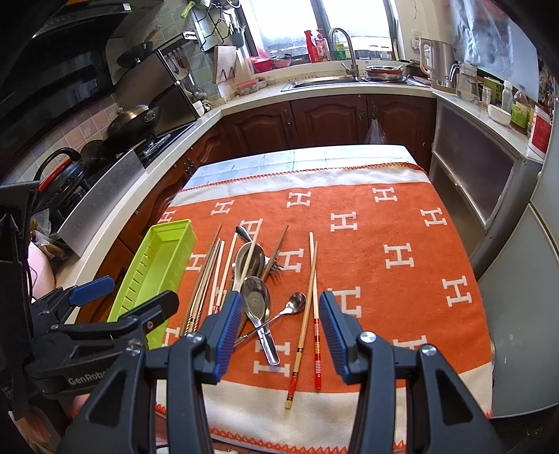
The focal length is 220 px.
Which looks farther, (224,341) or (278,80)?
(278,80)

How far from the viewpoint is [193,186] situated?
23.30 inches

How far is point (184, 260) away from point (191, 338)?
0.325 m

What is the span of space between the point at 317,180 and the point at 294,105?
65.1 cm

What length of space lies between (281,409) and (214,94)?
4.481ft

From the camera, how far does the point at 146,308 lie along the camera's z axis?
115mm

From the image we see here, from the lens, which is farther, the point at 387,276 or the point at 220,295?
the point at 220,295

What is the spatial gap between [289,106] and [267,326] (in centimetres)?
96.6

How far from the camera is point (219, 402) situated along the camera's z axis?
20.6cm

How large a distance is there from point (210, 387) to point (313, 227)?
30.0cm

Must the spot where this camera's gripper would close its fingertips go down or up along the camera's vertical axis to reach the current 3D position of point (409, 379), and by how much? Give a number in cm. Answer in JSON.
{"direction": "down", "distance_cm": 2.0}

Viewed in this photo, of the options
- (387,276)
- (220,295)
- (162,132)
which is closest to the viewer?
(387,276)

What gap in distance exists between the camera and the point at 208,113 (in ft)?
3.059

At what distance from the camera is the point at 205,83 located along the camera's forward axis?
0.929 metres

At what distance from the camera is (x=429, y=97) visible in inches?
26.02

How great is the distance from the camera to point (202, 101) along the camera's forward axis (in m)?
0.969

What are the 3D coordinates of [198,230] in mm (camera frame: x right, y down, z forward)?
(-176, -22, 436)

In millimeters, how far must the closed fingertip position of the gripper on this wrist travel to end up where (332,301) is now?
33

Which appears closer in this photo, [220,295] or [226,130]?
[220,295]

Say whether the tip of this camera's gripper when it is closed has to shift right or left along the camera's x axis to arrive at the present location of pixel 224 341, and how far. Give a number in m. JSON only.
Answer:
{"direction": "left", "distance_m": 0.025}

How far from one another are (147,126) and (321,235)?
2.635ft

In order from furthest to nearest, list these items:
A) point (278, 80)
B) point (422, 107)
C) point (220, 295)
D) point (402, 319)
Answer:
point (278, 80) → point (422, 107) → point (220, 295) → point (402, 319)

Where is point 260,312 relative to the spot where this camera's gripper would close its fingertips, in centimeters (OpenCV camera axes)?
(-2.8, 6.0, 14.8)

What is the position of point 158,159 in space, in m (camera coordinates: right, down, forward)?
(-0.409, -0.274, 0.599)

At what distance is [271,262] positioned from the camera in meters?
0.327

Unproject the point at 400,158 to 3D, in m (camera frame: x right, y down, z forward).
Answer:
(0.314, -0.214, 0.462)

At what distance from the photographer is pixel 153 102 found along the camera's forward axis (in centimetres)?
56.5
